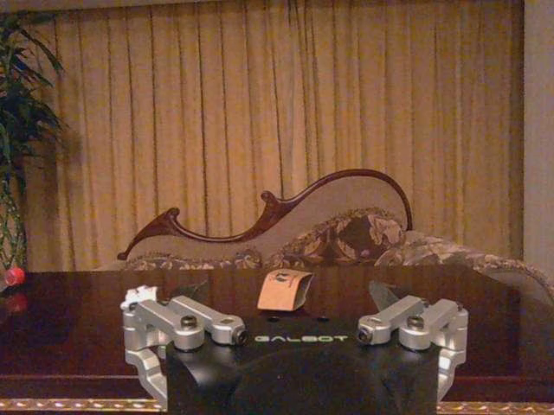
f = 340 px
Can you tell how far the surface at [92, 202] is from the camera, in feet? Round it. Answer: Maybe 8 ft.
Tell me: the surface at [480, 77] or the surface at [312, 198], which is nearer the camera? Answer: Closer: the surface at [312, 198]
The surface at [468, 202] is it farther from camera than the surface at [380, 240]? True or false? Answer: True
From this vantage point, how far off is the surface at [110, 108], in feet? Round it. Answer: Its depth is about 8 ft.
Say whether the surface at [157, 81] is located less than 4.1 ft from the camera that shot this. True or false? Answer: False
